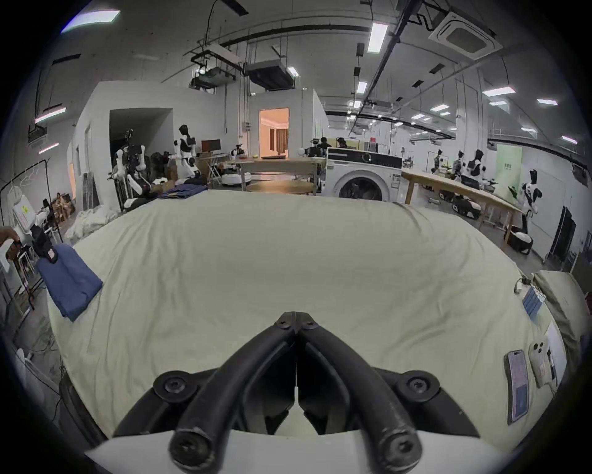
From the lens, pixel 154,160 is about 10.7 ft away.
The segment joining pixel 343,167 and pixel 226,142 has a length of 18.4 ft.
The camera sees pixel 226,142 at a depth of 17.0 ft.
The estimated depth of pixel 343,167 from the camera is 3.9 ft.
